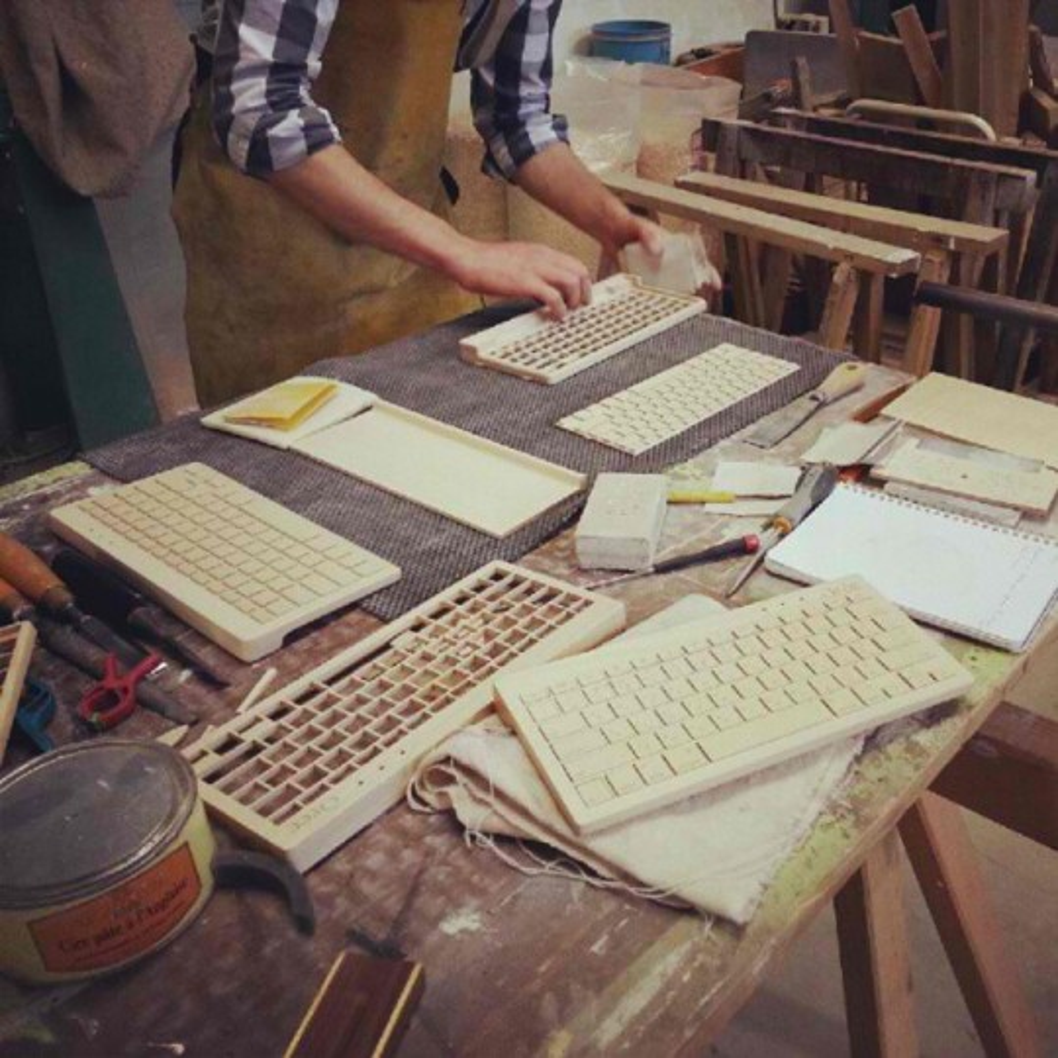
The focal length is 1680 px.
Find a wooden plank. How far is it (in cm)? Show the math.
Position in the image: (874, 165)
Edges: (702, 134), (1031, 192)
Size in the image = √((1031 − 702)² + (192 − 134)²) = 334 px
Physical size ≈ 46.0 cm
Depth = focal length × physical size ÷ size in the image = 1680 × 46.0 ÷ 334 = 231.4 cm
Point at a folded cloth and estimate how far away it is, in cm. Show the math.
Position in the image: (643, 847)
Edges: (408, 796), (804, 835)
Size in the image = √((804 − 408)² + (835 − 796)²) = 398 px
Physical size ≈ 24.9 cm
Depth = focal length × physical size ÷ size in the image = 1680 × 24.9 ÷ 398 = 105.1 cm
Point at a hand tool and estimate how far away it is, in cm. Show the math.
Position in the image: (126, 608)
Edges: (55, 555), (228, 682)
Size in the image = √((228 − 55)² + (682 − 555)²) = 215 px
Physical size ≈ 15.9 cm
Depth = focal length × physical size ÷ size in the image = 1680 × 15.9 ÷ 215 = 124.2 cm
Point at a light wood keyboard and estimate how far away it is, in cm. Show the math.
Position in the image: (723, 700)
Edges: (528, 751), (935, 641)
Size in the image = √((935 − 528)² + (751 − 641)²) = 422 px
Physical size ≈ 28.0 cm
Depth = focal length × physical size ÷ size in the image = 1680 × 28.0 ÷ 422 = 111.5 cm
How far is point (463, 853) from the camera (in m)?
1.064
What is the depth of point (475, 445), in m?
1.471
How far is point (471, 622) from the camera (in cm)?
121.8
